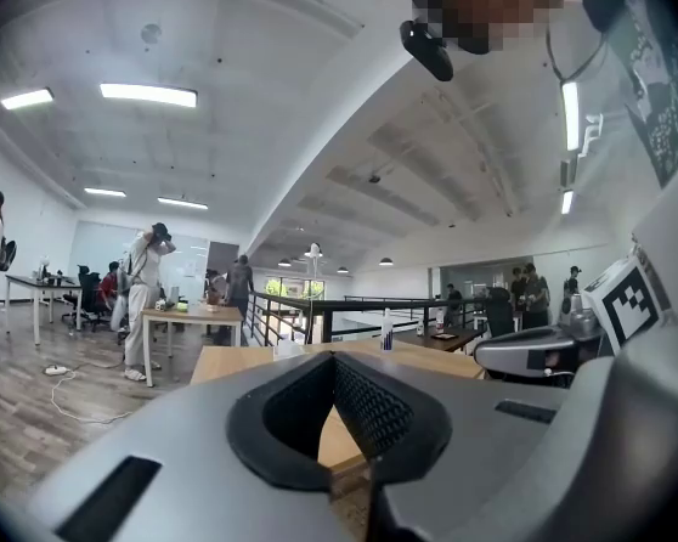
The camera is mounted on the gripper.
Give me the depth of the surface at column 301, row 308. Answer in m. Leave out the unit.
1.34
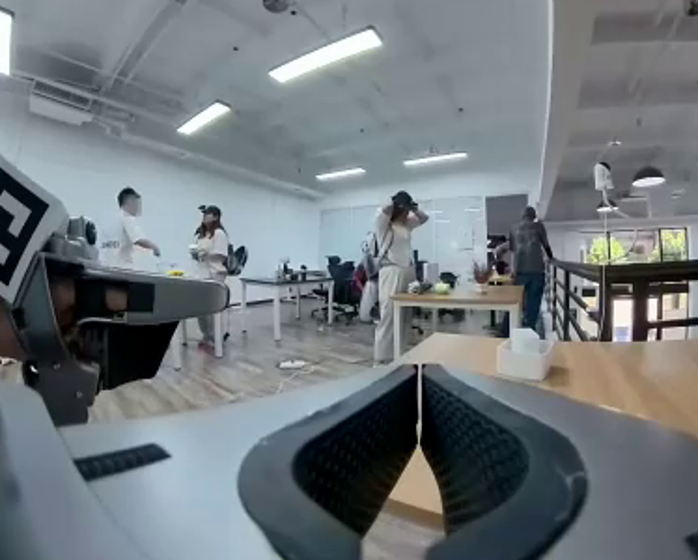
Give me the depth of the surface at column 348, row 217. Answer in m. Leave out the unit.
6.34
